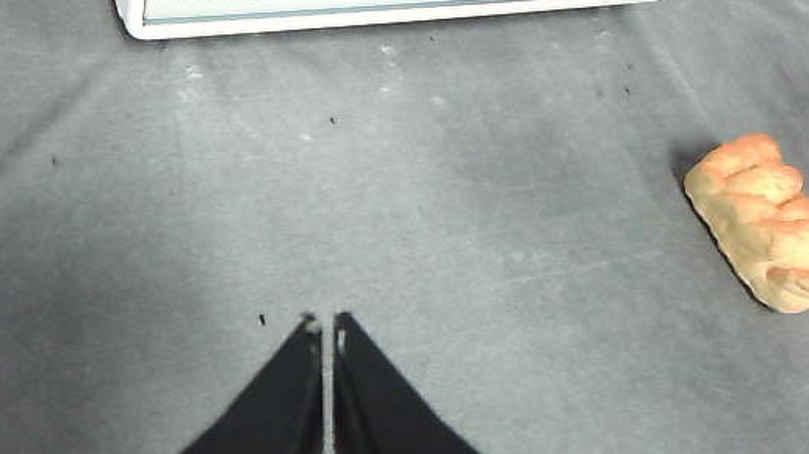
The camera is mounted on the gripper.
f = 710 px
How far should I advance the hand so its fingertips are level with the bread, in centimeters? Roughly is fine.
26 centimetres
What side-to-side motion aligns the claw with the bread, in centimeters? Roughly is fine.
24 centimetres right
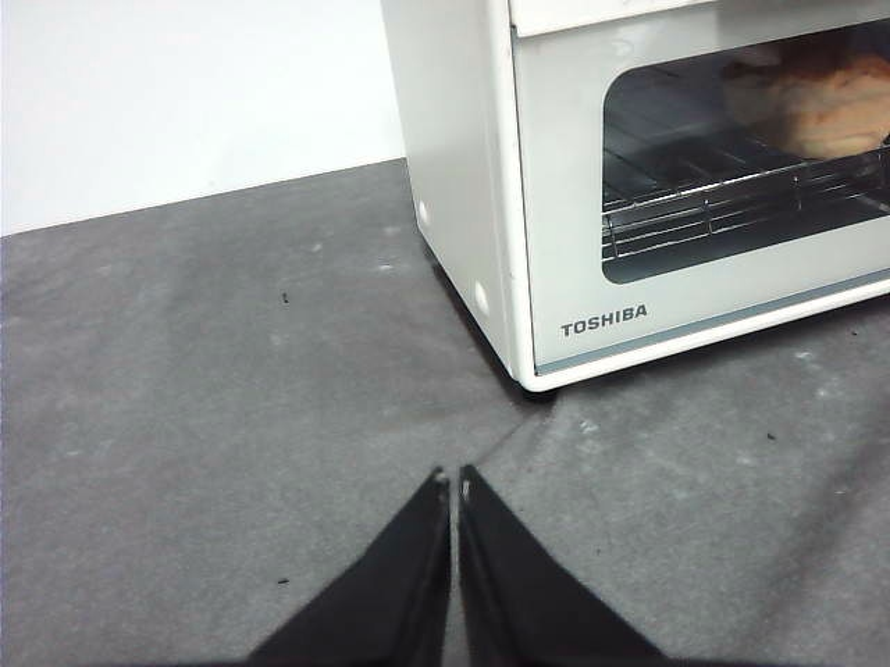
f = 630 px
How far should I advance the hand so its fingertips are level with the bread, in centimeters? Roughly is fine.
19 centimetres
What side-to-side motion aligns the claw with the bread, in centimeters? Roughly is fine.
16 centimetres right
